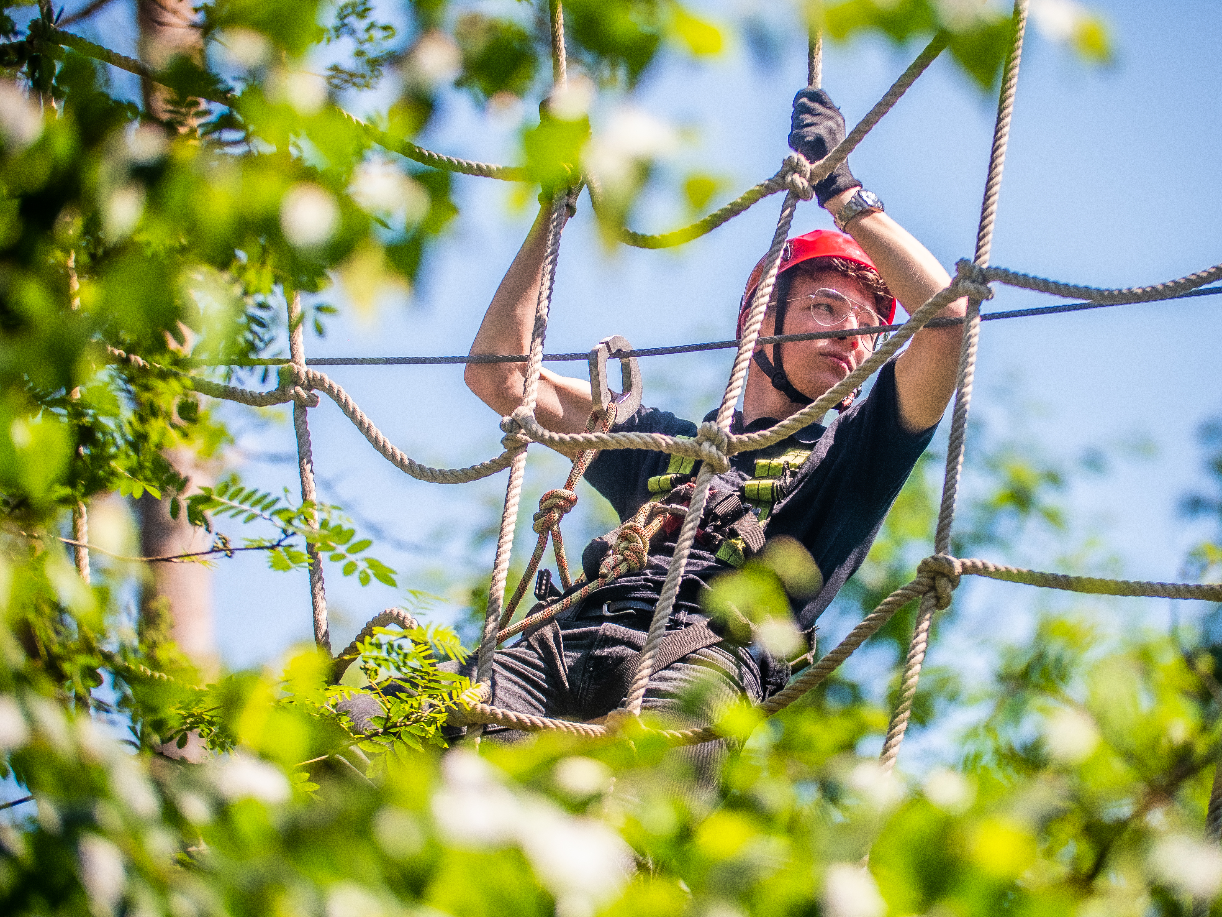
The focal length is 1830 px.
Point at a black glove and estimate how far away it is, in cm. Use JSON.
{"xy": [820, 138], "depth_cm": 234.2}
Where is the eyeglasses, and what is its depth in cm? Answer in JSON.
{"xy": [842, 313], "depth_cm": 263.5}
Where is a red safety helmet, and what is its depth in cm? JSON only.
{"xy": [793, 260], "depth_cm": 273.4}
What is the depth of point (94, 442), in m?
1.909
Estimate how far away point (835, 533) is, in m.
2.339
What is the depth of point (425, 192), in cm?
135.4
